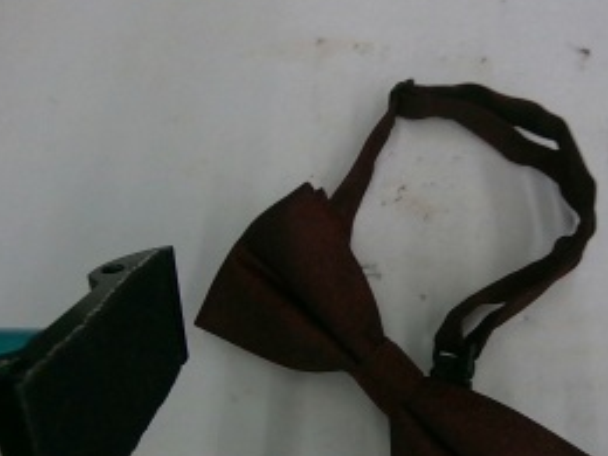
Measured point to point, pixel x=567, y=211 and the looped neck strap near x=578, y=192 are 10 mm apart.
Seen from the camera, pixel x=539, y=300 lies at a depth of 174 mm.
In this image, the depth of pixel x=40, y=281 is roughly 172 mm.
From the lens, pixel x=169, y=1 is about 215 mm away.
Pixel x=539, y=300 and pixel x=101, y=12 sit about 200 mm from each other.
Pixel x=127, y=143 is at a depth of 191 mm.
The 3D distance between pixel x=40, y=281 and pixel x=162, y=230 comes to 40 mm.
The Euclidean distance from pixel x=127, y=143 to pixel x=169, y=1 measures 67 mm.
